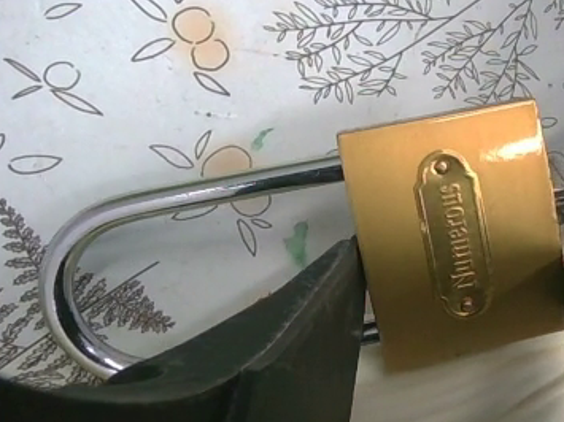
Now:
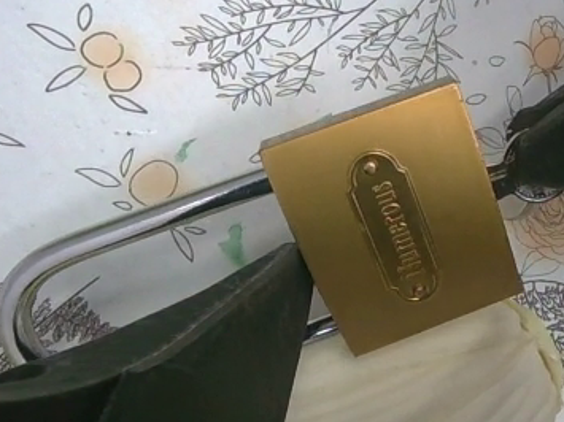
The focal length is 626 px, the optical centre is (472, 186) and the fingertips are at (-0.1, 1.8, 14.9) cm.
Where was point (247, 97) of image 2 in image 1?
[329, 92]
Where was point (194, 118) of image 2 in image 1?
[275, 107]
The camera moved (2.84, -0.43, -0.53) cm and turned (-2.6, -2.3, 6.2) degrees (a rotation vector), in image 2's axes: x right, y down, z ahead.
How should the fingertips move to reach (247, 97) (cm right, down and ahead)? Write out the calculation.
Same point in image 1: (329, 92)
Lens distortion: small
Corrected for the turn = (329, 92) rotated by (2.6, 2.3, -6.2) degrees = (343, 78)
Shift in x = 343 − 247 = 96 px
Pixels from centre = 343 − 472 = -129 px
Depth = (focal length × move right − pixels from centre × move ahead) / shift = (626 × 2.84 − (-129) × (-0.53)) / 96 = (1777.84 − 68.37) / 96 = 1709.47 / 96 = 17.8 cm
Right of the camera = (x − centre x) × depth / focal length = (247 − 472) × 17.8 / 626 = -6.4 cm
Down from the camera = (y − centre y) × depth / focal length = (97 − 186) × 17.8 / 626 = -2.5 cm
From the fingertips = (right, down, depth) − fingertips = (-6.4, -2.5, 17.8) − (-0.1, 1.8, 14.9) = (-6.3, -4.3, 2.9) cm
Is that point where the fingertips would close? no
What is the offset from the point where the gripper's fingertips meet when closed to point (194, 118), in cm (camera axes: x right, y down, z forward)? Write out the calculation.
Same point in image 1: (275, 107)
Lens distortion: small
Corrected for the turn = (275, 107) rotated by (2.6, 2.3, -6.2) degrees = (292, 99)
Shift in x = 292 − 194 = 98 px
Pixels from centre = 292 − 472 = -180 px
Depth = (focal length × move right − pixels from centre × move ahead) / shift = (626 × 2.84 − (-180) × (-0.53)) / 98 = (1777.84 − 95.4) / 98 = 1682.44 / 98 = 17.2 cm
Right of the camera = (x − centre x) × depth / focal length = (194 − 472) × 17.2 / 626 = -7.6 cm
Down from the camera = (y − centre y) × depth / focal length = (118 − 186) × 17.2 / 626 = -1.9 cm
From the fingertips = (right, down, depth) − fingertips = (-7.6, -1.9, 17.2) − (-0.1, 1.8, 14.9) = (-7.5, -3.7, 2.3) cm
Is that point where the fingertips would close? no
